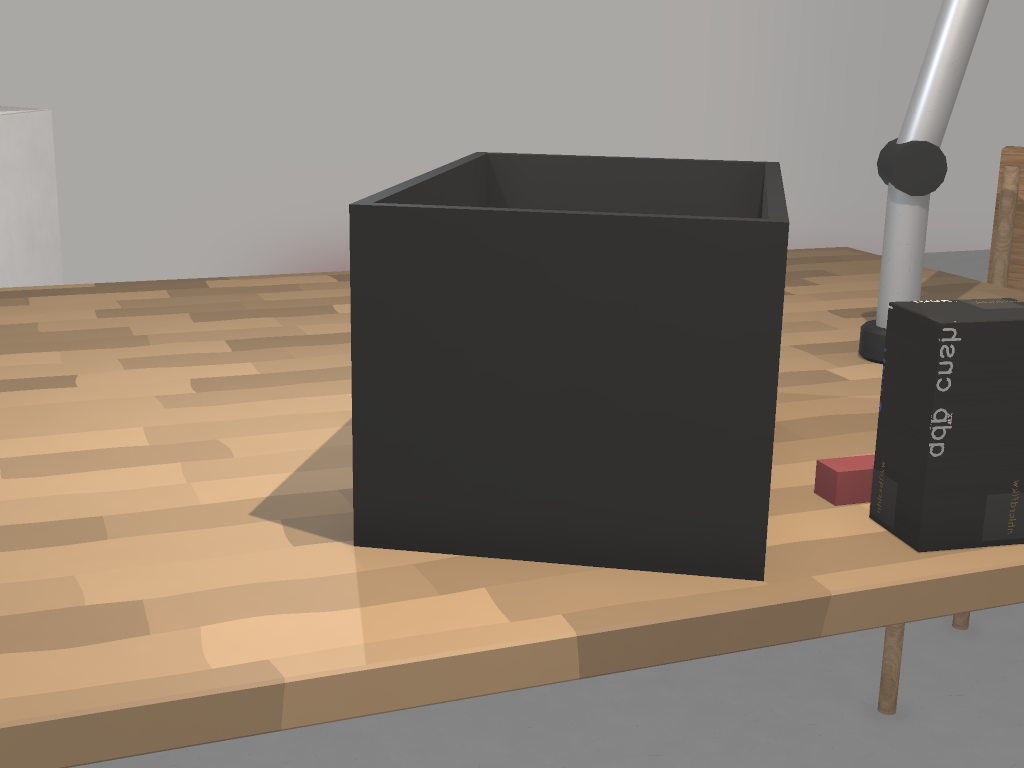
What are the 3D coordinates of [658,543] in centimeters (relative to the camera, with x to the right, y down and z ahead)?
(9.0, 9.8, 81.9)

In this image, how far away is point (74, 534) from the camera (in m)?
0.867

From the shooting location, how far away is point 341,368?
130.3cm

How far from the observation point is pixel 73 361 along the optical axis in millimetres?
1310

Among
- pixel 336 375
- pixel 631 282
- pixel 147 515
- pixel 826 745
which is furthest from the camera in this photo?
pixel 826 745

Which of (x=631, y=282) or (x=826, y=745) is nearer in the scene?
(x=631, y=282)

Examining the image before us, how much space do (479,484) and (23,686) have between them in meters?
0.292

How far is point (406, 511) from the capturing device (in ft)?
2.766

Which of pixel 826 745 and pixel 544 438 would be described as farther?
pixel 826 745

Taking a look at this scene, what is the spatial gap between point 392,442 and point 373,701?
0.186 metres

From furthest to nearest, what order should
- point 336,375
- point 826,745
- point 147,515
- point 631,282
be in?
1. point 826,745
2. point 336,375
3. point 147,515
4. point 631,282

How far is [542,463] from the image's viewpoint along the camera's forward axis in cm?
81.9

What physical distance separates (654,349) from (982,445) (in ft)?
0.769

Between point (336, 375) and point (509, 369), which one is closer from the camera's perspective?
point (509, 369)

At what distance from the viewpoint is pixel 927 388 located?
0.842 metres

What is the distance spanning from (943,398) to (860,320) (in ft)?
2.458

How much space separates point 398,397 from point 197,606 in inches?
6.84

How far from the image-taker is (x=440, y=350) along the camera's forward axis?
812 mm

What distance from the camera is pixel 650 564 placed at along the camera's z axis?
82.3cm

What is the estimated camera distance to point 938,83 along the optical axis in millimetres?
1294

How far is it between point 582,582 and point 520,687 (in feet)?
0.310

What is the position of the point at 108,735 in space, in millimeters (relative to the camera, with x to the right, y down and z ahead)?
(-198, 172, 652)

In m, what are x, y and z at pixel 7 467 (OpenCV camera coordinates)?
(-0.378, 0.063, 0.995)
